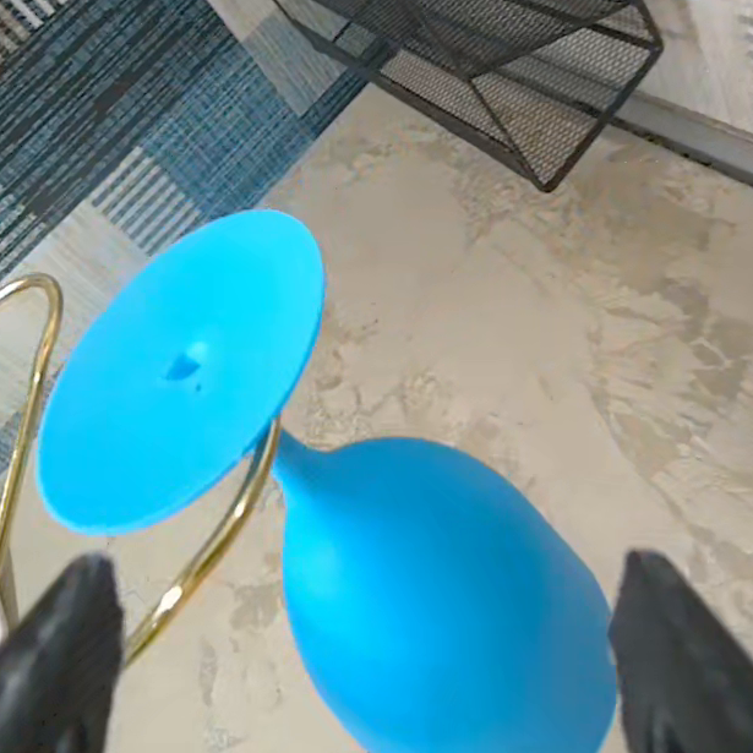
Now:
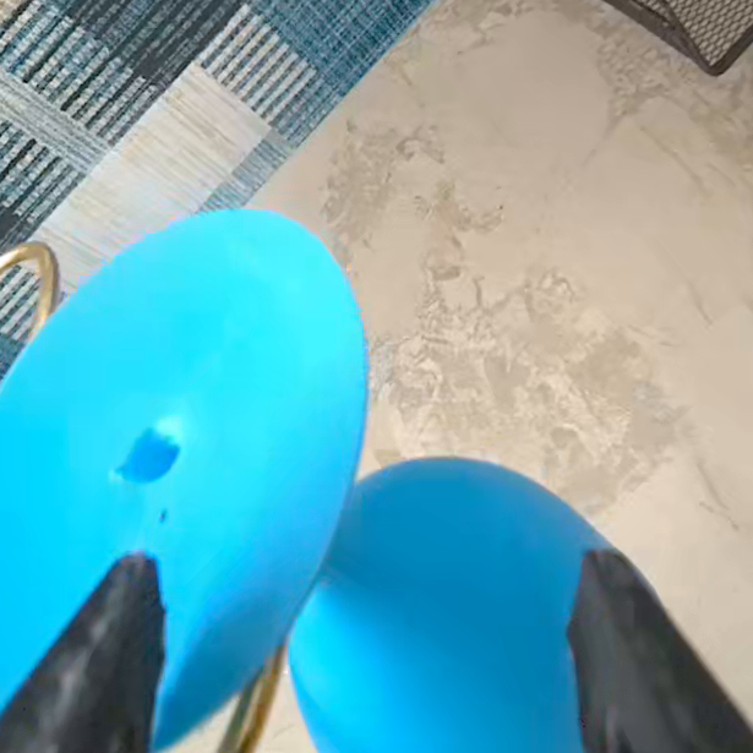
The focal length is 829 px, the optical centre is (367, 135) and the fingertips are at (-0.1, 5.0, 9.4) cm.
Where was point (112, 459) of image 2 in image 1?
[158, 374]
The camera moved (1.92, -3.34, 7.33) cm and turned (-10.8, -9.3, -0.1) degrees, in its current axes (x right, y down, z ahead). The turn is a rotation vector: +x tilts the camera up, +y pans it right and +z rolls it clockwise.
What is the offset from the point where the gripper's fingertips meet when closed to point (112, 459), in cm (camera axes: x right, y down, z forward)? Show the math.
In image 1: (158, 374)
Lens distortion: small
Without the rotation = (158, 374) rotated by (10.8, 9.3, 0.1) degrees = (301, 207)
Disparity in y = 207 - 459 = -252 px
Pixels from centre = 207 - 135 = 72 px
Depth = (focal length × move down - pixels from centre × move ahead) / disparity = (829 × (-3.34) - 72 × 7.33) / (-252) = (-2768.86 - 527.76) / (-252) = -3296.62 / (-252) = 13.1 cm
Right of the camera ≈ -4.0 cm
Down from the camera ≈ 4.8 cm
Offset = (right, down, depth) - fingertips = (-4.0, 4.8, 13.1) - (-0.1, 5.0, 9.4) = (-3.9, -0.2, 3.7) cm
Between the fingers? no
